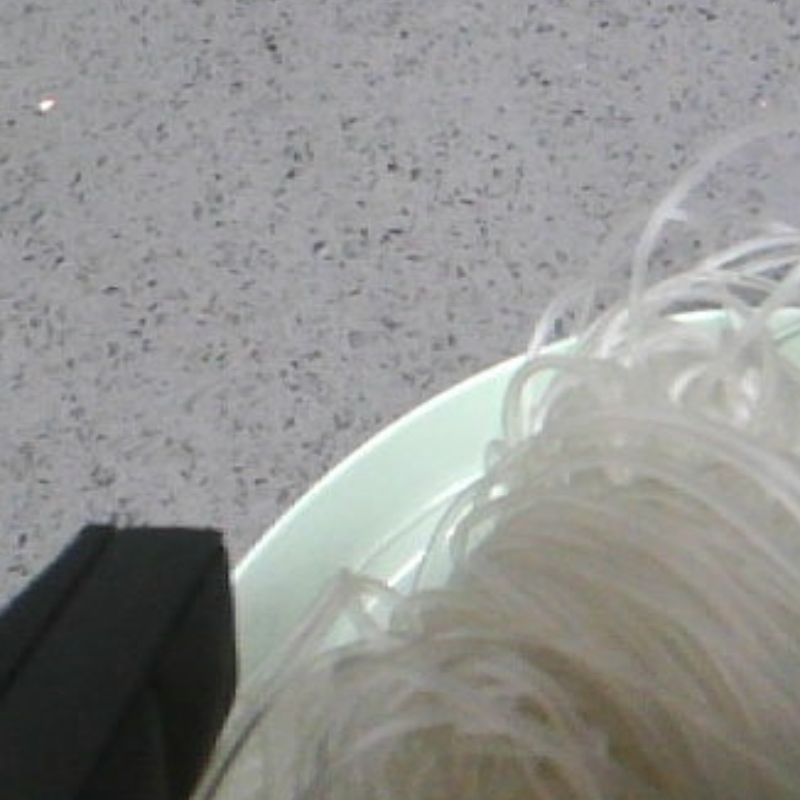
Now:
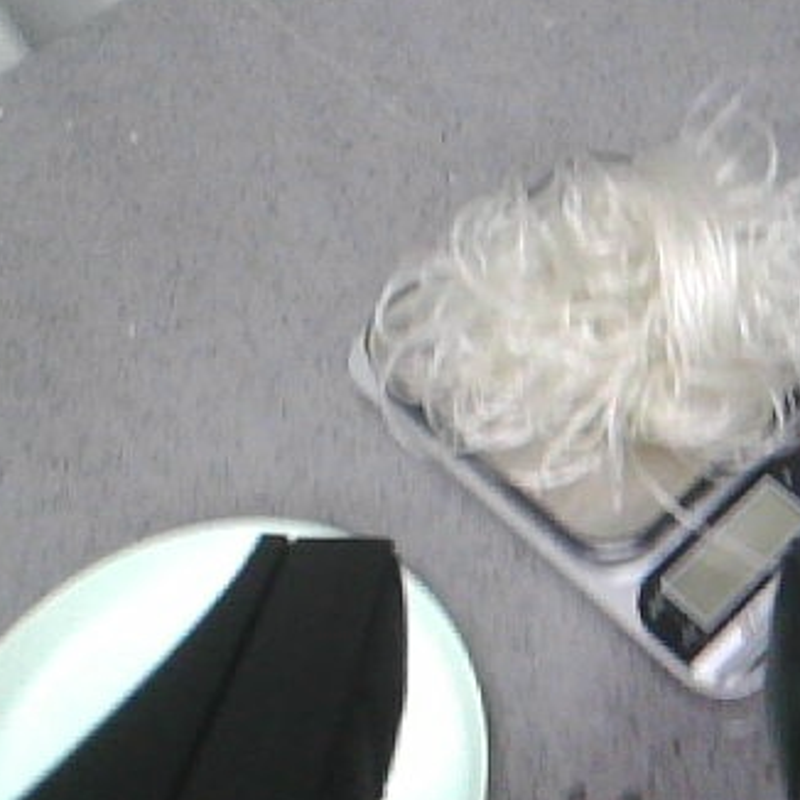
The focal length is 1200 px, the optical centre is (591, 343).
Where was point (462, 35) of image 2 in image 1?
out of view
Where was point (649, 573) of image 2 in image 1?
out of view
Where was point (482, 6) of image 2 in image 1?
out of view
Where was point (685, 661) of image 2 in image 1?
out of view
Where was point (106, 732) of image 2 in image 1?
on the gripper
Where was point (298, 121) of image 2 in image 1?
out of view
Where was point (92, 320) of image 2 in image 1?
out of view
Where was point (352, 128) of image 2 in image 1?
out of view
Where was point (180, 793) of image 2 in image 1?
on the gripper
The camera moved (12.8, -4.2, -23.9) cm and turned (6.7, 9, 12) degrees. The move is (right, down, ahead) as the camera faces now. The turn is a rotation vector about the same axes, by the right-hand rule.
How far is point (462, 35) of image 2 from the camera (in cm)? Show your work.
In image 1: out of view, so can't triangulate
Depth: about 60.4 cm
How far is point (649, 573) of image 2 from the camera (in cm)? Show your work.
In image 1: out of view, so can't triangulate
Depth: about 39.7 cm
